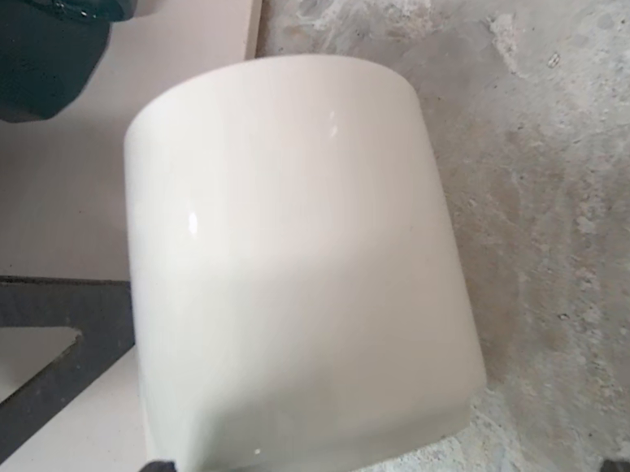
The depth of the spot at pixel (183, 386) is 12.5 centimetres.
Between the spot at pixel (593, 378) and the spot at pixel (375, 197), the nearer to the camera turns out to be the spot at pixel (375, 197).
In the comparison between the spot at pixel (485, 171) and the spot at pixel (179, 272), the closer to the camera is the spot at pixel (179, 272).
